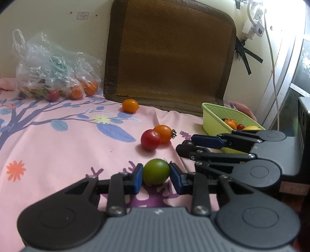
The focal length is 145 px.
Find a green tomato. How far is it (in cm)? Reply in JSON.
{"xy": [156, 171], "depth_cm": 13.4}
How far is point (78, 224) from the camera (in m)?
0.045
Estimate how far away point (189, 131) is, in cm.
27.9
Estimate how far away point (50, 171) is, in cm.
12.2
